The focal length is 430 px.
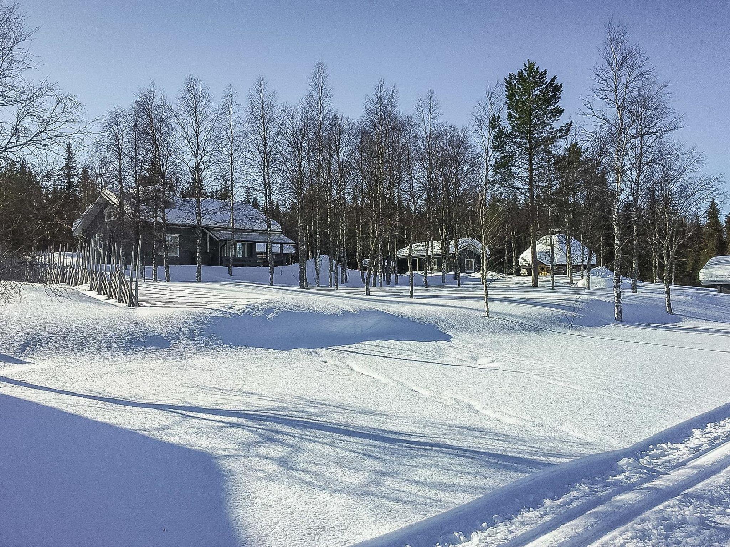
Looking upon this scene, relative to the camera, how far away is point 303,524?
11.3 feet

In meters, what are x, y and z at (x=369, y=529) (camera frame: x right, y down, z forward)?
(0.03, 1.97, 3.34)

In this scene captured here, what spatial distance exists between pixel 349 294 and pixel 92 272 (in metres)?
10.4

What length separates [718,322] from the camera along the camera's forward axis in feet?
59.6

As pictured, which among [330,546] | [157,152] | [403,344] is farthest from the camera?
[157,152]

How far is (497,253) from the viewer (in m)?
53.2

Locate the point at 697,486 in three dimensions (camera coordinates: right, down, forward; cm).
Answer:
(312, 200, 408)

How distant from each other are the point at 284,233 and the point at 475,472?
40.4m

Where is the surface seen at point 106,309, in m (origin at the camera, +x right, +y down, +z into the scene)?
(-7.29, 1.02, 12.25)

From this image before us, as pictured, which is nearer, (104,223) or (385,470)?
(385,470)

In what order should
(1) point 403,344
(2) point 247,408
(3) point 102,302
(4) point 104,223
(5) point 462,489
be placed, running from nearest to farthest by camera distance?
(5) point 462,489
(2) point 247,408
(1) point 403,344
(3) point 102,302
(4) point 104,223

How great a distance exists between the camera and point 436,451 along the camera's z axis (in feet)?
15.8

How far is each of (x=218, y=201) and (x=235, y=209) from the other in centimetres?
347

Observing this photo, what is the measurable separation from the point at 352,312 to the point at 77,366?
7149mm

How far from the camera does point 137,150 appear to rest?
25.8 m

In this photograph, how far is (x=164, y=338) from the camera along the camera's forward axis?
34.1 feet

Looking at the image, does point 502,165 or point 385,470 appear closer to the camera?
point 385,470

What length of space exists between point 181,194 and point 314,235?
1094 cm

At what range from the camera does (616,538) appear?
3.23 metres

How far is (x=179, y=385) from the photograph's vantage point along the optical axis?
7.56m

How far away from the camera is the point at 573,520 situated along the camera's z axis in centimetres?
349

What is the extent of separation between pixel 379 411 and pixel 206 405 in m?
2.56

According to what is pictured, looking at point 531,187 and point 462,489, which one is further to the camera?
point 531,187
